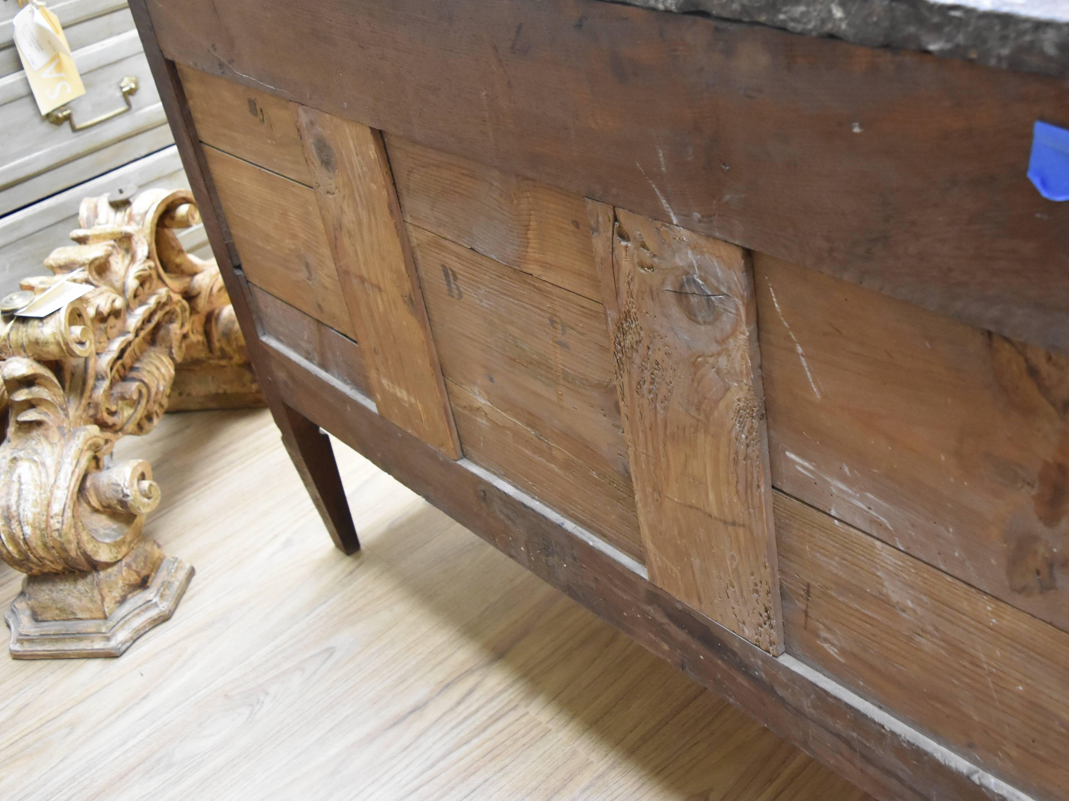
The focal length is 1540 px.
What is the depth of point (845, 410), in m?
0.868
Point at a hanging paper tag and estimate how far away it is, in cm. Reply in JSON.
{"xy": [46, 57], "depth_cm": 172.7}
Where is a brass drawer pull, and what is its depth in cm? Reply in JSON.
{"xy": [91, 123], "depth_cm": 181.4}
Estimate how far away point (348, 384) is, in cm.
124.7
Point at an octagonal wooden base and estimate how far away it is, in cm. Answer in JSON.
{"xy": [103, 629], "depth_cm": 136.8}
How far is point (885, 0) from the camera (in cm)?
74.4
